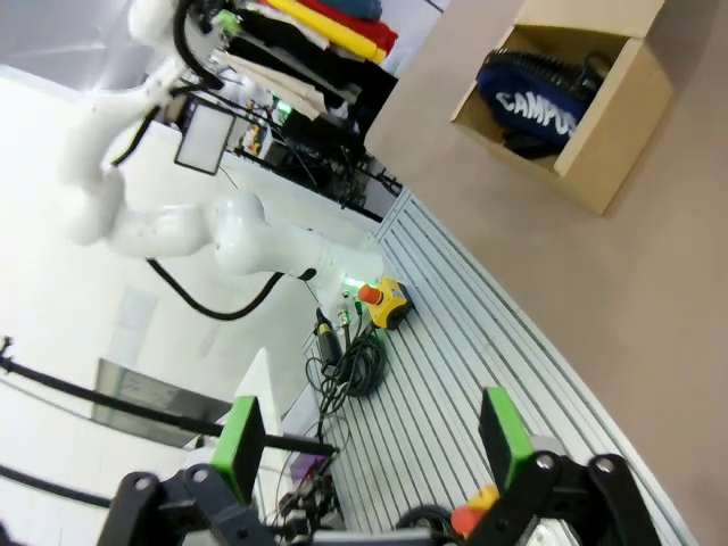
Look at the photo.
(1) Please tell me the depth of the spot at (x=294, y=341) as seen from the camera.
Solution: 2.372m
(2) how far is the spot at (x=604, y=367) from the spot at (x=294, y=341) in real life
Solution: 2.145m
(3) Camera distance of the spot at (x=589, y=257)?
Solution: 0.391m
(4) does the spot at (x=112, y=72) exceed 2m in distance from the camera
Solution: yes
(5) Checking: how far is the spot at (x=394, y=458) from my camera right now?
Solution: 0.742m
